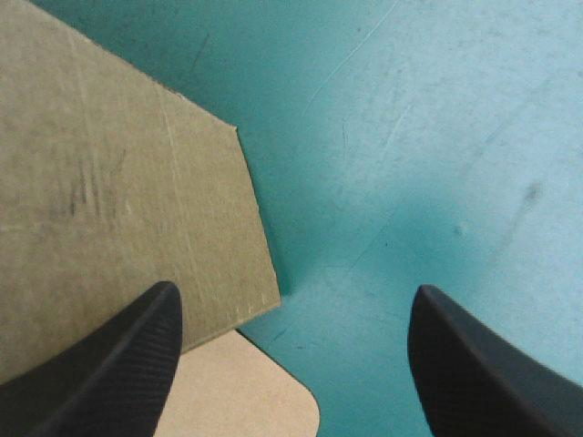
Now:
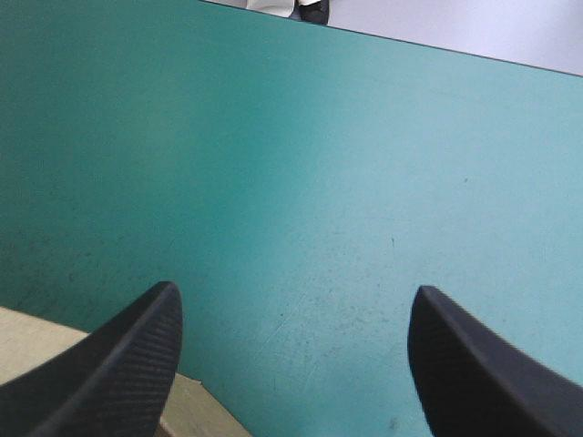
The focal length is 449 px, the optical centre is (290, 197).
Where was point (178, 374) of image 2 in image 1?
[199, 112]
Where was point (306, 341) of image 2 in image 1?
[398, 68]
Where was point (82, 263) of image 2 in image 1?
out of view
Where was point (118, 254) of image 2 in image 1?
out of view
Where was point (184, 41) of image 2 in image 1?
out of view
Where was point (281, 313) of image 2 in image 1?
[360, 24]
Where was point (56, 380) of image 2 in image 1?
on the gripper
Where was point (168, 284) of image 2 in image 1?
on the gripper
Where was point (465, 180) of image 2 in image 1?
out of view
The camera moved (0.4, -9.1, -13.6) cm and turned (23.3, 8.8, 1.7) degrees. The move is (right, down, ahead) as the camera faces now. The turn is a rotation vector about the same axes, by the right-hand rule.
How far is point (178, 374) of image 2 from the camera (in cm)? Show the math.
Same point in image 1: (199, 112)
Lens distortion: small
With the camera's turn undone = (199, 112) rotated by (-23.3, -8.8, -1.7) degrees = (122, 302)
Parallax in y = 302 - 374 = -72 px
Pixels from centre = 302 - 197 = 105 px
Depth = (focal length * move down - pixels from centre * move ahead) / parallax = (449 * (-9.1) - 105 * (-13.6)) / (-72) = (-4085.9 - (-1428)) / (-72) = -2657.9 / (-72) = 36.9 cm
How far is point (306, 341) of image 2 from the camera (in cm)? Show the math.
Same point in image 1: (398, 68)
Lens distortion: small
With the camera's turn undone = (398, 68) rotated by (-23.3, -8.8, -1.7) degrees = (323, 253)
Parallax in y = 253 - 341 = -88 px
Pixels from centre = 253 - 197 = 56 px
Depth = (focal length * move down - pixels from centre * move ahead) / parallax = (449 * (-9.1) - 56 * (-13.6)) / (-88) = (-4085.9 - (-761.6)) / (-88) = -3324.3 / (-88) = 37.8 cm
